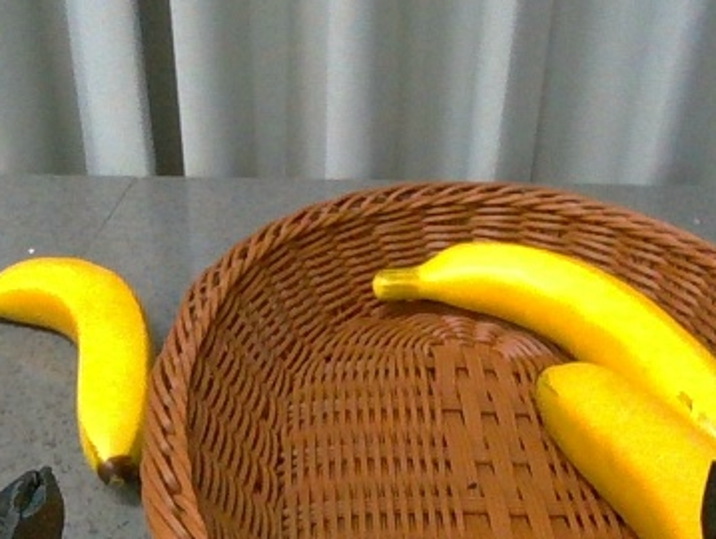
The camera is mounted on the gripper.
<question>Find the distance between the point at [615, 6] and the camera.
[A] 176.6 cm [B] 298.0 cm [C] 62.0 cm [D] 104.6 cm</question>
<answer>[C]</answer>
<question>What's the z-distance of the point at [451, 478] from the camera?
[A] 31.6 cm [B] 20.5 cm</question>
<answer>[A]</answer>
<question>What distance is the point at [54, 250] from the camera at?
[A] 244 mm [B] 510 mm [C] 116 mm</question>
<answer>[B]</answer>
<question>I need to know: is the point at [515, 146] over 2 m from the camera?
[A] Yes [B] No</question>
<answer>[B]</answer>
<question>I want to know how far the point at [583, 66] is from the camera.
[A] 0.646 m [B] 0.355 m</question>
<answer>[A]</answer>
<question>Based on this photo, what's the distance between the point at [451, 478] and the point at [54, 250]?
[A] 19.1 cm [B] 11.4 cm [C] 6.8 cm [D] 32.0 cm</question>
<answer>[D]</answer>
